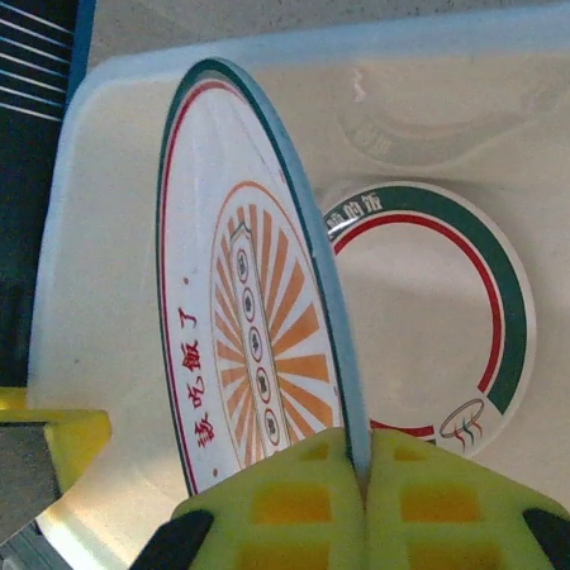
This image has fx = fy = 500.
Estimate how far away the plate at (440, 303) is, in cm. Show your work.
Actual span ≈ 17.2 cm
Opposite edges: (411, 183), (473, 452)
Span in the image = √((473 - 411)² + (452 - 183)²) = 276 px
Depth = focal length × actual span / span in the image = 500 × 17.2 / 276 = 31.2 cm
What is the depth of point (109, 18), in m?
0.56
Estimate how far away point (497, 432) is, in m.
0.29
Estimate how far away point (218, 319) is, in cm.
18.0
